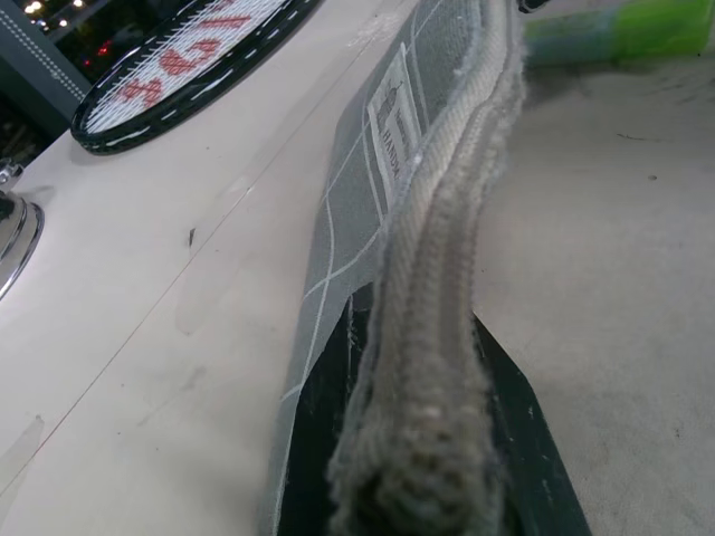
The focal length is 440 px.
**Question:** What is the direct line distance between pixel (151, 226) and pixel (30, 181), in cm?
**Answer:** 27.9 cm.

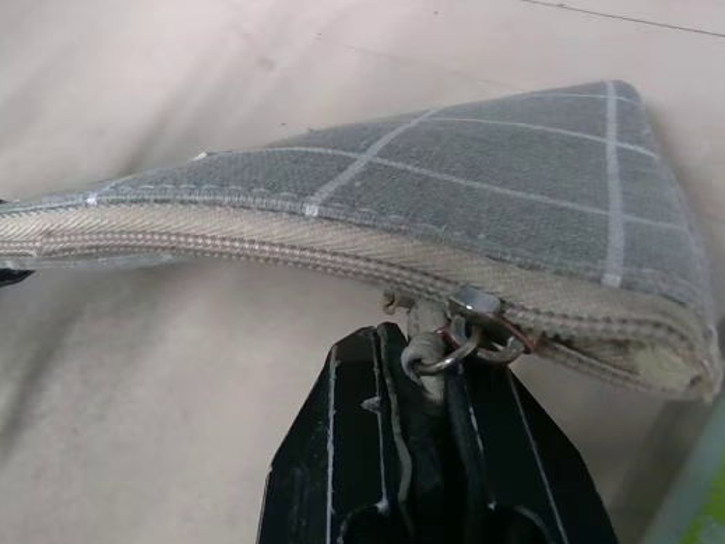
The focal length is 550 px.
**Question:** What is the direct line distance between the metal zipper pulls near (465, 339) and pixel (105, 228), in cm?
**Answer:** 5.5 cm.

